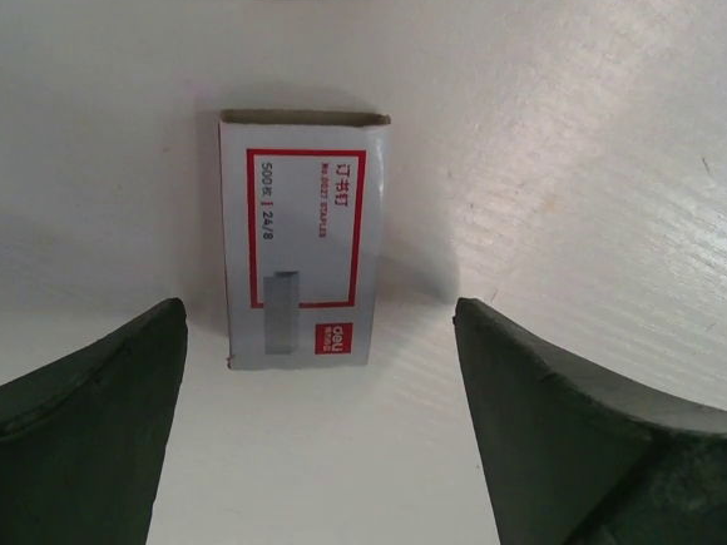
> Are my fingertips within 0.04 m of the grey-and-red box sleeve at pixel 303,246?
yep
